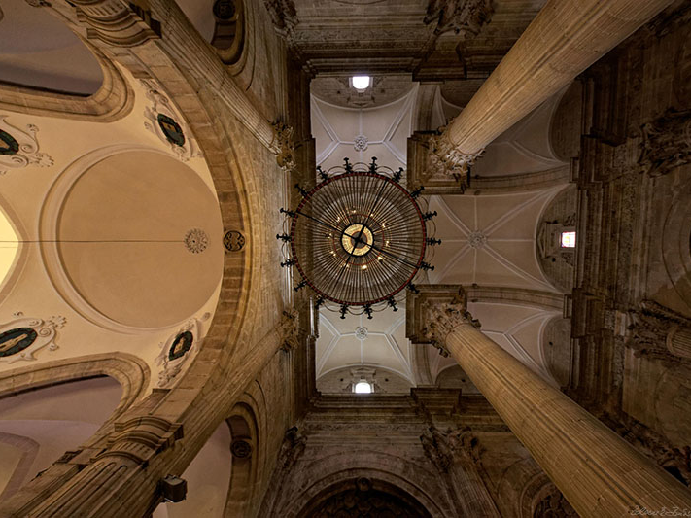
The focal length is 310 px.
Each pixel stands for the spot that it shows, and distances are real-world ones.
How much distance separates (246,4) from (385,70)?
381 centimetres

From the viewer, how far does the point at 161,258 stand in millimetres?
8459

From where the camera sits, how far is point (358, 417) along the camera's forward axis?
32.4ft

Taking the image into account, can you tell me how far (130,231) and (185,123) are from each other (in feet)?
13.1

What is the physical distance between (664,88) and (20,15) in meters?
12.7

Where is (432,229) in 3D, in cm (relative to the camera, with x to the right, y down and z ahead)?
(335, -112, 1187)

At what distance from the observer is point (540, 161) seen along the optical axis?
35.1ft

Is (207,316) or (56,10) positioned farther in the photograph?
(207,316)

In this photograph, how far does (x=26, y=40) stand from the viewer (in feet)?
18.1

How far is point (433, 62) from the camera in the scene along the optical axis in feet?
27.5

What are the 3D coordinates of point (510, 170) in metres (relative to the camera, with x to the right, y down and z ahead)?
(6.09, -3.26, 11.39)

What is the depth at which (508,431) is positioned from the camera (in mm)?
9183

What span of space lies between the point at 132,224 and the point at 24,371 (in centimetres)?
378

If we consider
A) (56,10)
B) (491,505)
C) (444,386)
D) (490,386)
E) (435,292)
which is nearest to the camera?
(56,10)

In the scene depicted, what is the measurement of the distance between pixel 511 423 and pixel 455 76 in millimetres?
8405

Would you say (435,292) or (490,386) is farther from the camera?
(435,292)

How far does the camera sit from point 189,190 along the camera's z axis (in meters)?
8.05

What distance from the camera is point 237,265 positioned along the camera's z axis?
658 centimetres

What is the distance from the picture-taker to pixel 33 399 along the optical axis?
7.22 metres

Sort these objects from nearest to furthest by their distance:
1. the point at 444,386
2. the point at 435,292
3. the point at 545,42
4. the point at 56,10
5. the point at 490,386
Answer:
the point at 56,10
the point at 545,42
the point at 490,386
the point at 435,292
the point at 444,386

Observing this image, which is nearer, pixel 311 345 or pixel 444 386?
pixel 311 345

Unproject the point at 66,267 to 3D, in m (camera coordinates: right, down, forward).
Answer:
(-6.80, 0.21, 7.84)

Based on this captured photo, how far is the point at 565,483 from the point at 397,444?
6.17 metres
